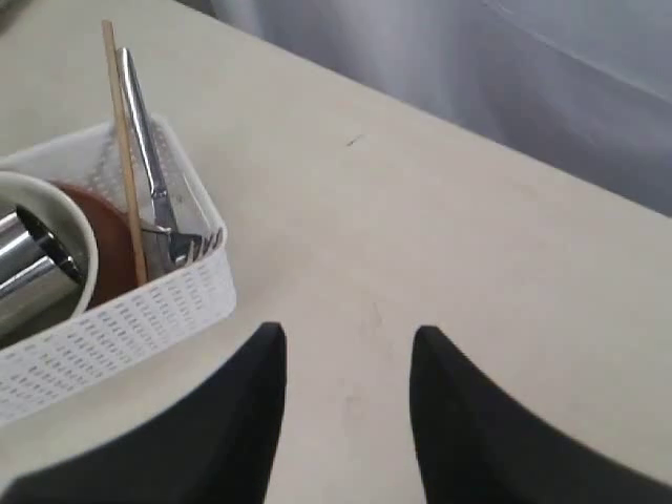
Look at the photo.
Q: whether point x=426, y=196 is farther from the viewer than point x=187, y=21
Answer yes or no.
A: No
Q: Compute the norm of the vector from point x=426, y=196 to point x=187, y=21. Use a full sentence.
A: The segment joining point x=426, y=196 and point x=187, y=21 has a length of 362 mm.
Q: From the camera's point of view, which is nearer: point x=542, y=144 or point x=126, y=313? Use a full sentence.
A: In the comparison between point x=542, y=144 and point x=126, y=313, the closer to the camera is point x=126, y=313.
Q: Could you estimate how far point x=587, y=263 is from the camera? Use a full sentence.
A: Looking through the camera, point x=587, y=263 is about 393 mm away.
